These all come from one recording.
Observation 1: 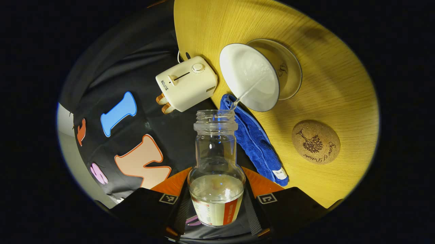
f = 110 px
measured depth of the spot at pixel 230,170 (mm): 89
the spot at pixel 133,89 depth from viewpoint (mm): 393
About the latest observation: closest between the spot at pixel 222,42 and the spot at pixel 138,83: spot at pixel 222,42
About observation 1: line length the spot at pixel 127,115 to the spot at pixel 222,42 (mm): 503
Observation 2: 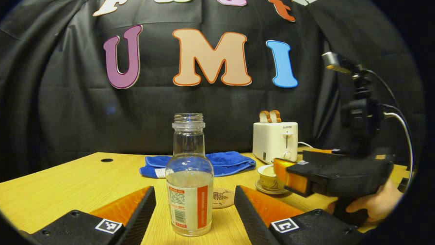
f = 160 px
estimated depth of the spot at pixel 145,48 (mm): 537
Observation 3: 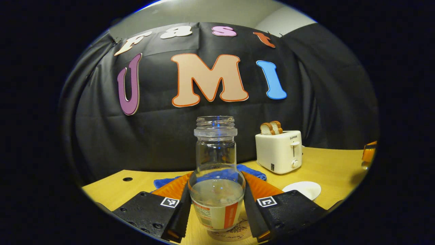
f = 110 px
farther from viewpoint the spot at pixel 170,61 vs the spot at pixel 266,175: spot at pixel 170,61
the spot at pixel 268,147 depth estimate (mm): 355
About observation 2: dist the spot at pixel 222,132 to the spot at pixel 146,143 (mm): 327
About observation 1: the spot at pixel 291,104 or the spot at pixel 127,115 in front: spot at pixel 291,104
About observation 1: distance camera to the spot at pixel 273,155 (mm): 264
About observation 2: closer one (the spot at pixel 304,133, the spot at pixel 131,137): spot at pixel 131,137
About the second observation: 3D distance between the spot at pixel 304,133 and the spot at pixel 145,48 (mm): 886
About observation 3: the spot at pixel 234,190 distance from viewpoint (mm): 81
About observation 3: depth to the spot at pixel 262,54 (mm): 511
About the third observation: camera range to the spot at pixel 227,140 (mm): 92
